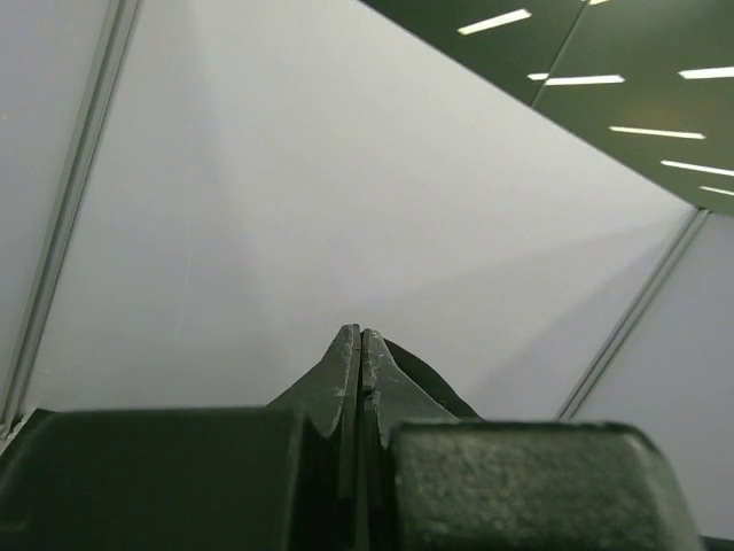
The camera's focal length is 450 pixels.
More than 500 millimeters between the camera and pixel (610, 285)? Yep.
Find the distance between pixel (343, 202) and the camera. Its depth is about 83.9 centimeters.
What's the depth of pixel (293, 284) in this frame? Roughly 88.4 centimeters from the viewpoint.
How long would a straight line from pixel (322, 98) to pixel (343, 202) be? ~18.6 centimeters
